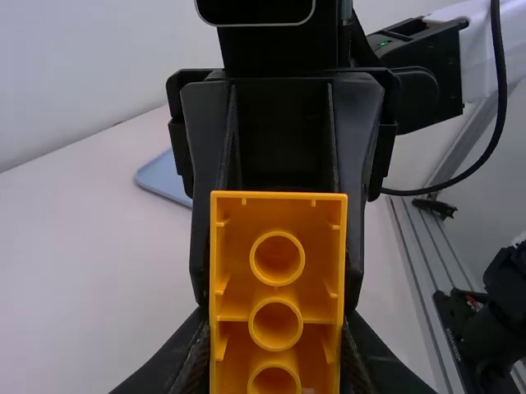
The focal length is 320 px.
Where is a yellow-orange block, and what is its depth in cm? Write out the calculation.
Pixel: (278, 242)
Opposite edges: (209, 292), (342, 294)
Size in the image = √((342 - 209)² + (294 - 292)²) = 133 px
Physical size ≈ 3.2 cm
Depth = focal length · physical size / size in the image = 320 · 3.2 / 133 = 7.7 cm
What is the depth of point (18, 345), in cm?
28.6
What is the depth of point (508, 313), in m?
0.358
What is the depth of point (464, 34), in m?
0.190
